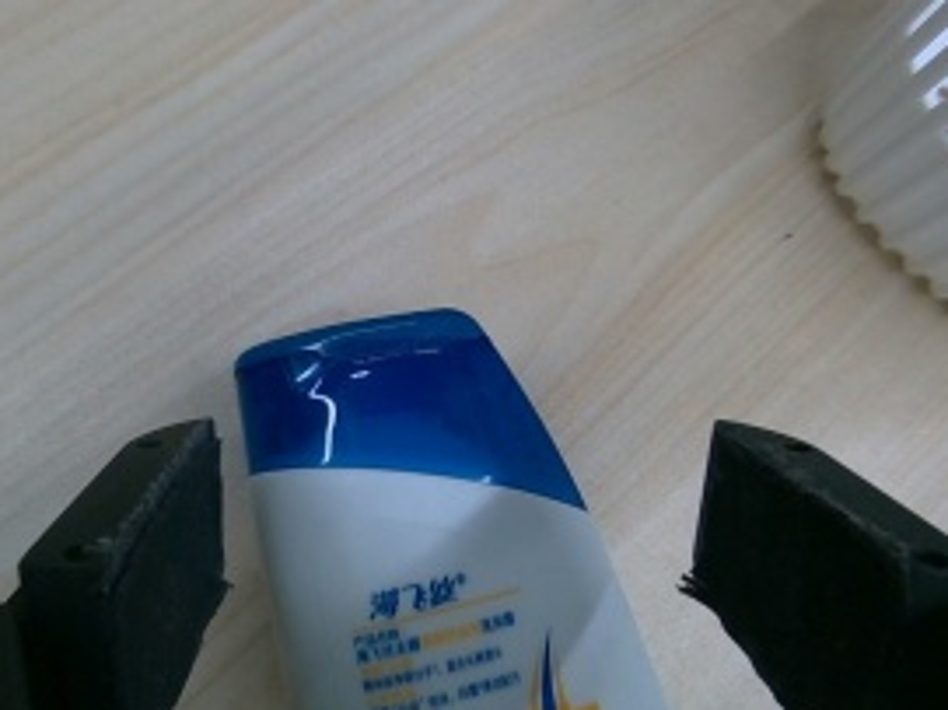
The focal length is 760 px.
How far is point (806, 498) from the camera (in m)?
0.079
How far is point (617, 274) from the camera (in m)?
0.160
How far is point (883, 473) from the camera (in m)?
0.158
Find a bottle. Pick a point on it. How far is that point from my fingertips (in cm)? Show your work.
Where the fingertips would meet: at (460, 470), depth ≈ 11.4 cm
Bottle: at (425, 526), depth ≈ 10.9 cm
Ahead = object depth − fingertip depth = 10.9 − 11.4 = -0.5 cm
Right of the fingertips ≈ -0.5 cm
Down from the fingertips ≈ 0.8 cm
Straight-line distance = √(ahead² + right² + down²) = √((-0.5)² + (-0.5)² + 0.8²) = 1.1 cm
